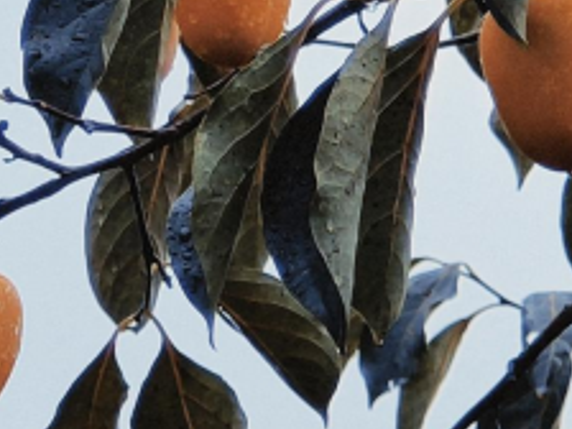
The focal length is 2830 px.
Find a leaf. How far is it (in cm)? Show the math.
Position in the image: (391, 182)
Edge pixels: (374, 333), (414, 37)
Span in the image = √((414 − 374)² + (333 − 37)²) = 299 px
Real span ≈ 11.5 cm
Depth = focal length × real span / span in the image = 2830 × 11.5 / 299 = 108.8 cm
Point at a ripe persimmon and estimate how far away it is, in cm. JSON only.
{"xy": [565, 77], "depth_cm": 100.1}
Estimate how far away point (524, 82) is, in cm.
100.6
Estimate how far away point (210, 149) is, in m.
1.045
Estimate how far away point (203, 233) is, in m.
1.033
